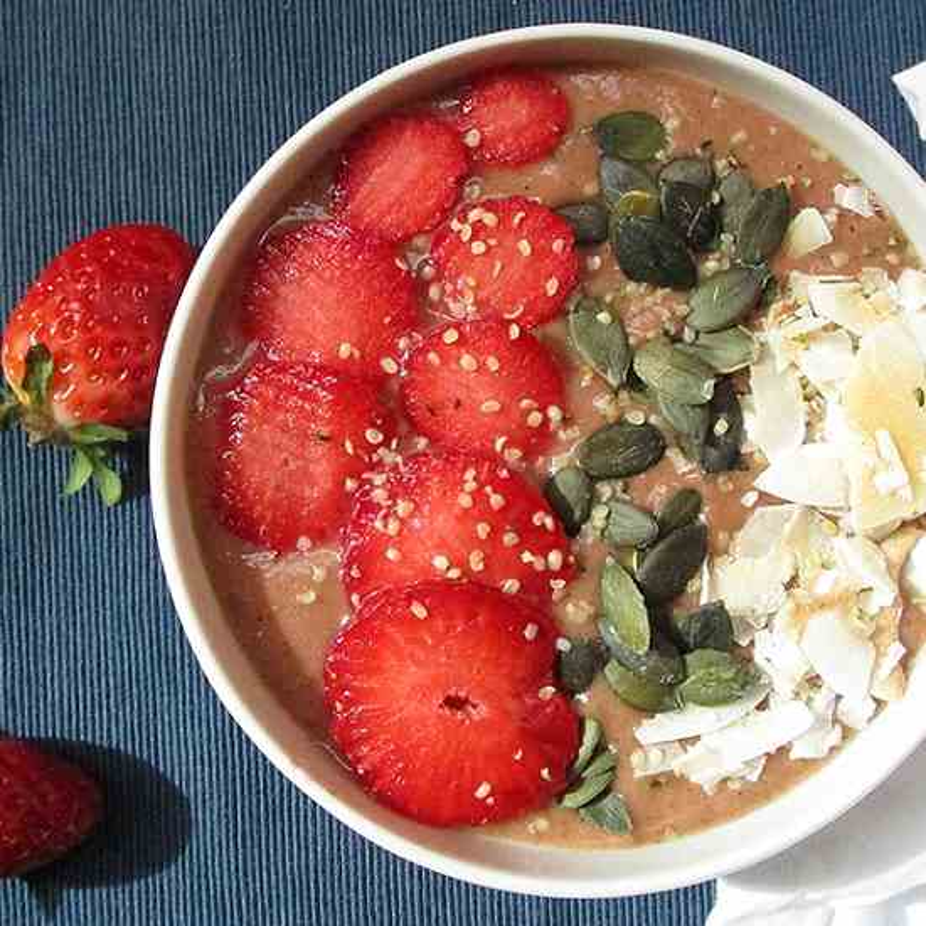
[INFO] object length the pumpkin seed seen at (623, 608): 1.4 centimetres
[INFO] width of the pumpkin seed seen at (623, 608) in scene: 0.6 centimetres
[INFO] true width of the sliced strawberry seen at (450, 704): 3.4 centimetres
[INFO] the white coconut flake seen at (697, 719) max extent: 1.9 centimetres
